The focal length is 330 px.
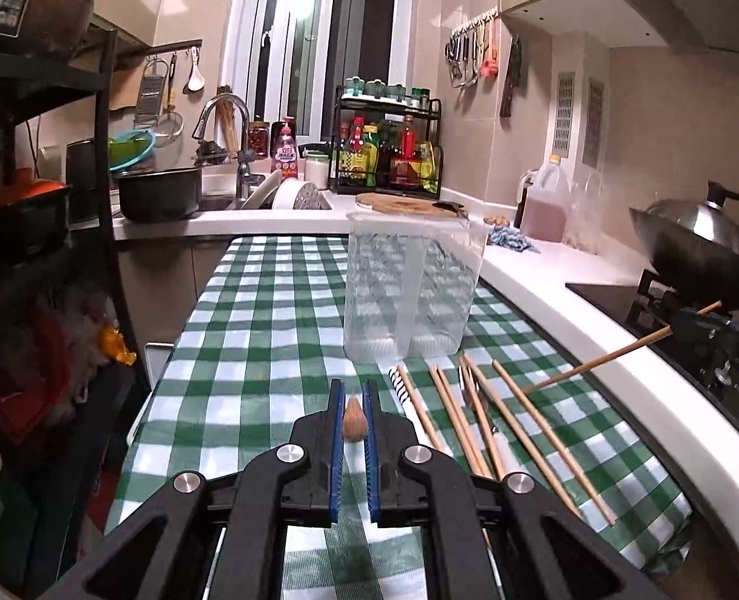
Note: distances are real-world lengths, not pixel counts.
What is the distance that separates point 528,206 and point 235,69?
4.110 feet

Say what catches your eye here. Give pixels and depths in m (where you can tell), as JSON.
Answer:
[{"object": "black shelf rack", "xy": [108, 161], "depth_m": 0.539}, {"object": "clear two-compartment holder", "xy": [409, 289]}, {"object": "green checked cloth", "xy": [257, 332], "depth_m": 0.386}, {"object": "wooden chopstick", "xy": [353, 423]}]

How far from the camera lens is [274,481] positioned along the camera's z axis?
2.45 inches

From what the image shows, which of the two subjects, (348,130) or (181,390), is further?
(348,130)

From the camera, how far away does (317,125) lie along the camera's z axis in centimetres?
124.3

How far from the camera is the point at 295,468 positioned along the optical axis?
0.068 meters

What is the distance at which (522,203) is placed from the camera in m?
0.895

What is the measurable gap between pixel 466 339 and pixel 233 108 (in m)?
1.230

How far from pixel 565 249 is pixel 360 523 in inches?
33.99

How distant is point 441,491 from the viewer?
0.061 m

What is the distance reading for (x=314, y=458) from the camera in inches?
2.95

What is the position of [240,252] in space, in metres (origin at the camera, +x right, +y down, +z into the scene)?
(-0.266, -0.100, 0.650)

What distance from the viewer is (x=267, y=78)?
44.09 inches

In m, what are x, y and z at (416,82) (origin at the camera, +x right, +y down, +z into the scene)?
(0.204, -0.909, 1.167)

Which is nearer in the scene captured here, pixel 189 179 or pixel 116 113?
pixel 189 179

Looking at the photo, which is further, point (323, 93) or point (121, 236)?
point (323, 93)

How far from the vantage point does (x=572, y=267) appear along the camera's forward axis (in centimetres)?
62.9

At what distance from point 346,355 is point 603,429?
0.999ft
